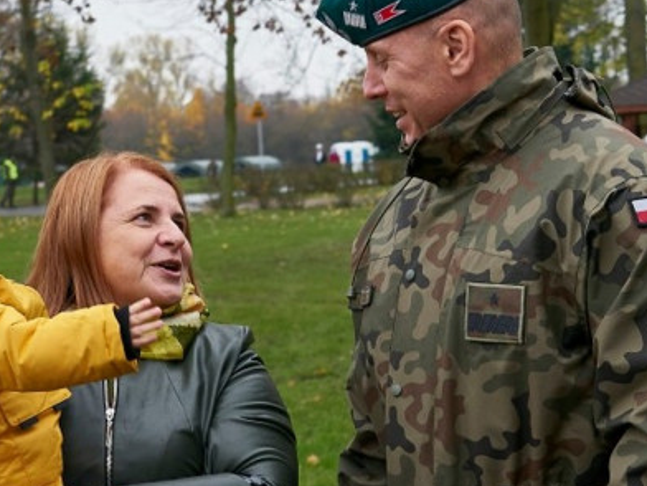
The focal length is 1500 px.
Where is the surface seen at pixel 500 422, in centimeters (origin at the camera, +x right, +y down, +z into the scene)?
(34, 35, 286)

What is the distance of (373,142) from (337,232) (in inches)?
1494

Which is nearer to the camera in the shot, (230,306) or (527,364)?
(527,364)

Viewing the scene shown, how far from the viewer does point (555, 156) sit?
2.94 meters

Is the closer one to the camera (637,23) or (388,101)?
(388,101)

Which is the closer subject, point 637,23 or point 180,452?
point 180,452

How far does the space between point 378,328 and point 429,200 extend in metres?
0.29

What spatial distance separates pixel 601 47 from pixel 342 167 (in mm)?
12734

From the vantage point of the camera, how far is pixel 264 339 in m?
14.5

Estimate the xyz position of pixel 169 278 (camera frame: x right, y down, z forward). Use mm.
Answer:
(-324, 77, 3240)

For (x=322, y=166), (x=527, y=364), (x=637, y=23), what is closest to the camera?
(x=527, y=364)

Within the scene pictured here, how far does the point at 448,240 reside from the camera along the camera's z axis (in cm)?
305

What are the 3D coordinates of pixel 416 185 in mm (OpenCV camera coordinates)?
(210, -128, 3372)

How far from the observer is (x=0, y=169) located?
2171 inches

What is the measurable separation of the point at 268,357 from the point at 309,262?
7761 mm

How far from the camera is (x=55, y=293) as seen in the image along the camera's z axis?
3.31m

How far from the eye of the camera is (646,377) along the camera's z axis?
2659mm

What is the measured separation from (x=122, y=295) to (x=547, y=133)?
97 cm

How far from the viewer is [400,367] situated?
10.1 ft

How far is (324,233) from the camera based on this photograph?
25708 mm

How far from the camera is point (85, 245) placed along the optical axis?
3283 millimetres

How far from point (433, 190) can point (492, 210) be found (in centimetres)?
28

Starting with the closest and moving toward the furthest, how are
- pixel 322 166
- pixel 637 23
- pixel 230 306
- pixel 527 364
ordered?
pixel 527 364
pixel 230 306
pixel 637 23
pixel 322 166
